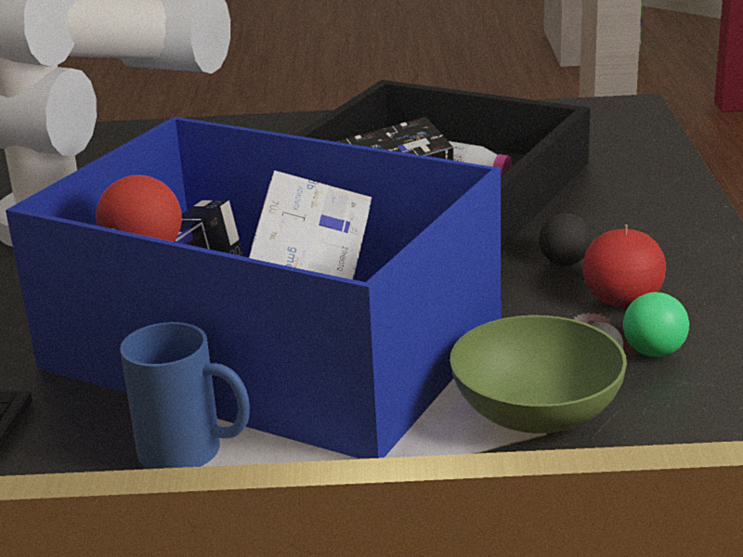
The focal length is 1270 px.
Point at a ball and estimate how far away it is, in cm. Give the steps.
Location: (656, 324)
Opposite edges: (633, 301), (679, 347)
Span in pixels = √((679 − 633)² + (347 − 301)²) = 65 px
Real span ≈ 6.0 cm
Distance = focal length × real span ÷ span in pixels = 1270 × 6.0 ÷ 65 = 117.2 cm
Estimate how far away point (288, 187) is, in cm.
119.9
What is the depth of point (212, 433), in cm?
108.1
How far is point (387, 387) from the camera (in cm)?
106.2
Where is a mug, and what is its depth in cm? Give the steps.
Location: (176, 395)
Opposite edges: (129, 403), (243, 384)
Span in pixels = √((243 − 129)² + (403 − 384)²) = 116 px
Real span ≈ 9.7 cm
Distance = focal length × real span ÷ span in pixels = 1270 × 9.7 ÷ 116 = 106.2 cm
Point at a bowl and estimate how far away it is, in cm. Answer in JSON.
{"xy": [538, 371], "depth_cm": 117.3}
